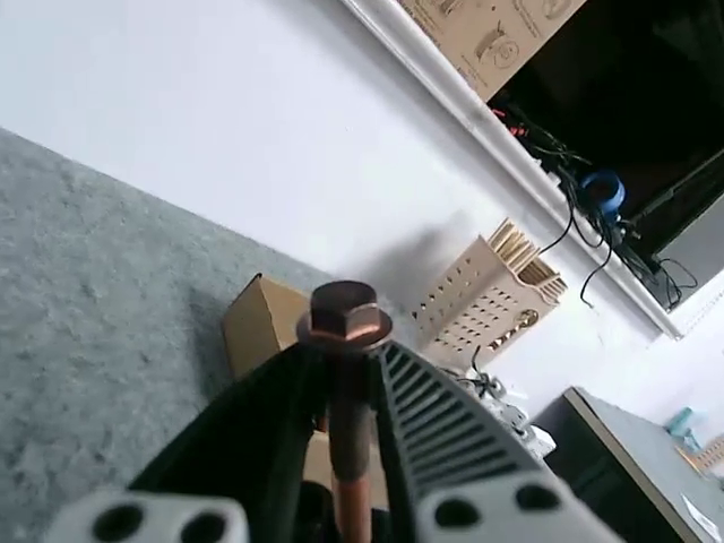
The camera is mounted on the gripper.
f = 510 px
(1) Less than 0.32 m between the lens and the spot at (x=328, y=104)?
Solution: nope
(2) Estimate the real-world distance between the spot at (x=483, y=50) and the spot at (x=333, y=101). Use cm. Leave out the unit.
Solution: 17.8
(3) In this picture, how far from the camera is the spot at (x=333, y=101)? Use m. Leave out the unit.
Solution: 0.477
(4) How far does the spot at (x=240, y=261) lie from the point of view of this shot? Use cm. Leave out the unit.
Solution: 48.8
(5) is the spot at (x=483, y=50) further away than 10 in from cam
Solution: yep
